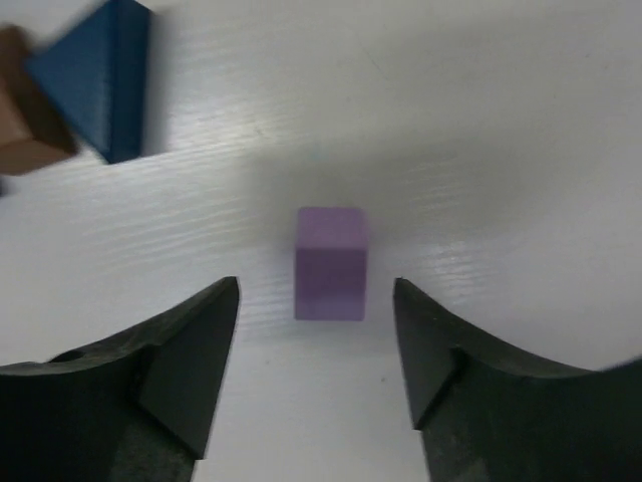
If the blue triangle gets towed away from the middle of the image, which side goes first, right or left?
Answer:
left
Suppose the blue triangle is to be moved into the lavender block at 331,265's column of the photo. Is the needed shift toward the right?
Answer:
yes
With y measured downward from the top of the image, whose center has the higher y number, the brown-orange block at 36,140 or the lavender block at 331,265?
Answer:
the lavender block
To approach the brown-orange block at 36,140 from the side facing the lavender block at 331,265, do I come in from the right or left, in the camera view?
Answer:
right
